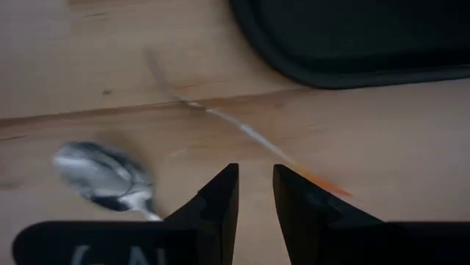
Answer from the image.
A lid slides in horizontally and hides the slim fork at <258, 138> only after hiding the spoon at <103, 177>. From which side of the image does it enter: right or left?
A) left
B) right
A
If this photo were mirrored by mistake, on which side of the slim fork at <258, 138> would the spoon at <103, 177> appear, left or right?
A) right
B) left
A
